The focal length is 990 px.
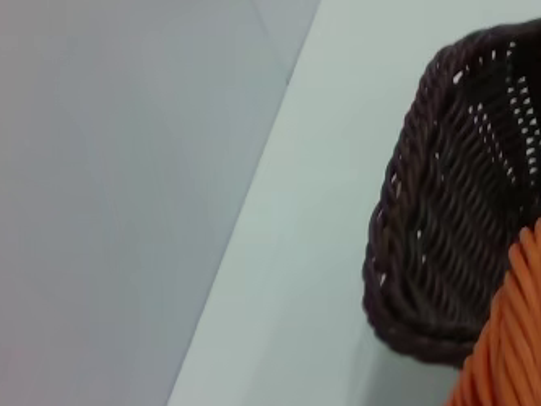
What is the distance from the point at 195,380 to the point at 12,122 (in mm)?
184

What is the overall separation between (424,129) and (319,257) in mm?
131

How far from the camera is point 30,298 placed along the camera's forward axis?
437 mm

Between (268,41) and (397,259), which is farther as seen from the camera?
(268,41)

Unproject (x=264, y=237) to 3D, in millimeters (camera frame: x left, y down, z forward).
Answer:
(4, 22, 619)

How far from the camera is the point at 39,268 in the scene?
17.52 inches

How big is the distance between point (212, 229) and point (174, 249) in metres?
0.050

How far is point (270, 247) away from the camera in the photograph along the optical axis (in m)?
0.609

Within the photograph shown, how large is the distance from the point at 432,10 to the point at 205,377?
1.141ft

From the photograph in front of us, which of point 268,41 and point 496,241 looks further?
point 268,41

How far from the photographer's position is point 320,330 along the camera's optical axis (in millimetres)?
540

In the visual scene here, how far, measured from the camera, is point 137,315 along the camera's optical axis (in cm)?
51.6

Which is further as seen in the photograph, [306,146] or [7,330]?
[306,146]

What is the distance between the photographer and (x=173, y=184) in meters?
0.566

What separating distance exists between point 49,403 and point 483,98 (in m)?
0.272

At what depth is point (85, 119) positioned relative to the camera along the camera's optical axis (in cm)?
49.1

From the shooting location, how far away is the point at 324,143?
0.668m

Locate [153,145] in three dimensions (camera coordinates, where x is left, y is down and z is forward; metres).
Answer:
(0.065, -0.032, 0.549)

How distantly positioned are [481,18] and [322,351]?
11.98 inches

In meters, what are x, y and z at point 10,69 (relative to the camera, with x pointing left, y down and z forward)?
(0.115, -0.059, 0.444)

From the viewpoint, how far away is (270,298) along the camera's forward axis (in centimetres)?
57.5
